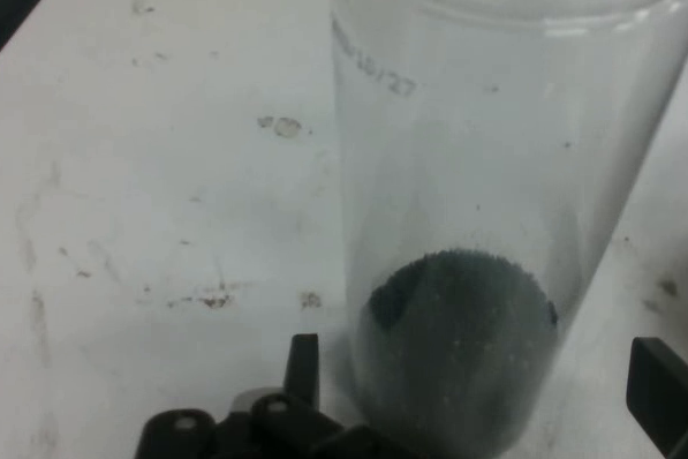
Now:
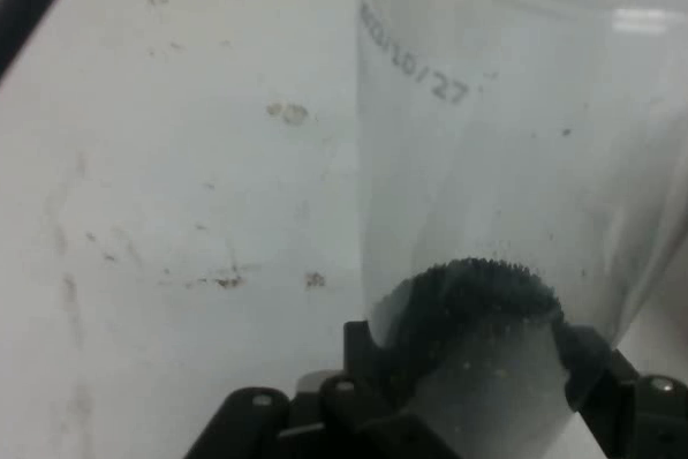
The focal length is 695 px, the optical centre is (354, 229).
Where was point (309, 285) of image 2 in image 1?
[304, 306]
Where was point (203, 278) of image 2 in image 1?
[188, 297]
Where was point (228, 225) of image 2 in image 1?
[215, 241]
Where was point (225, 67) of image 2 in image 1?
[213, 77]
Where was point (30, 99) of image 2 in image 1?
[3, 106]
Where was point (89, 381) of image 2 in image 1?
[56, 409]
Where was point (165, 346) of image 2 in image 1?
[143, 371]
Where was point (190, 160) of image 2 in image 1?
[175, 172]
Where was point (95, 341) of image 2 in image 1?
[64, 365]
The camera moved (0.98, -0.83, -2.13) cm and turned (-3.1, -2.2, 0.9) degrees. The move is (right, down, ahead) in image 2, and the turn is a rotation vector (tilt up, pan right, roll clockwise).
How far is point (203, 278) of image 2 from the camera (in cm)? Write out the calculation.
In image 1: (188, 297)
Lens distortion: small
Without the rotation = (188, 297) rotated by (3.1, 2.2, -0.9) degrees = (217, 261)
Disparity in y = 261 - 278 = -17 px
Pixels from centre = 261 - 229 = 32 px
Depth = (focal length * move down - pixels from centre * move ahead) / disparity = (695 * (-0.83) - 32 * (-2.13)) / (-17) = (-576.85 - (-68.16)) / (-17) = -508.69 / (-17) = 29.9 cm
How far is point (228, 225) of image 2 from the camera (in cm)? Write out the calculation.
In image 1: (215, 241)
Lens distortion: small
Without the rotation = (215, 241) rotated by (3.1, 2.2, -0.9) degrees = (242, 205)
Disparity in y = 205 - 225 = -20 px
Pixels from centre = 205 - 229 = -24 px
Depth = (focal length * move down - pixels from centre * move ahead) / disparity = (695 * (-0.83) - (-24) * (-2.13)) / (-20) = (-576.85 - 51.12) / (-20) = -627.97 / (-20) = 31.4 cm
